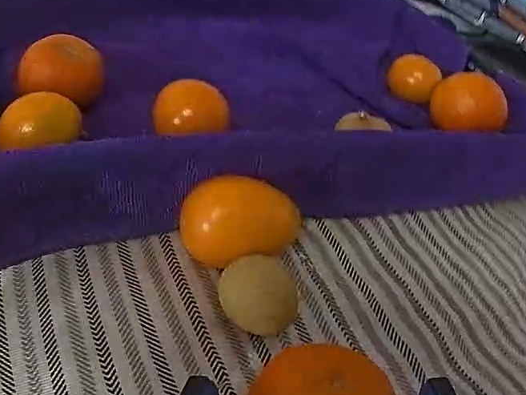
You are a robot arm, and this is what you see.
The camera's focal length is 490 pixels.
With the gripper opened to 2 in, will the object at <258, 294> fit between the fingers? Reply YES or NO.
=> YES.
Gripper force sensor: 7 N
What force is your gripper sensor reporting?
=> My gripper force sensor reads 7 N.
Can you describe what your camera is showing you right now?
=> I see several orange fruits and a couple of tan, roundish items spread over a striped cloth and a purple fabric. The purple fabric has a raised fold running across the view, with some of the fruit behind it. The tips of something dark, probably my gripper, show at the bottom edge.
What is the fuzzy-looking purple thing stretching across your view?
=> A purple towel or similar cloth
